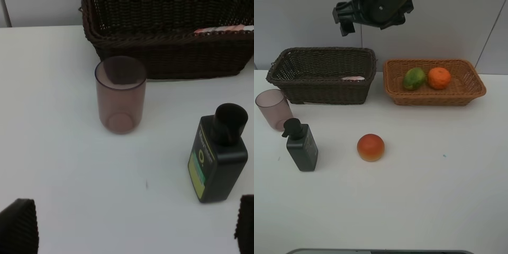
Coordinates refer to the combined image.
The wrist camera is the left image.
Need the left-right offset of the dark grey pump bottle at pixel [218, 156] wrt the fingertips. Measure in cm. right 9.1 cm
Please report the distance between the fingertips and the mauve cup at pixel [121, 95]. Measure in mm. 290 mm
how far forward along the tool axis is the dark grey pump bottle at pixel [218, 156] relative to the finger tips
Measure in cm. 19.2 cm
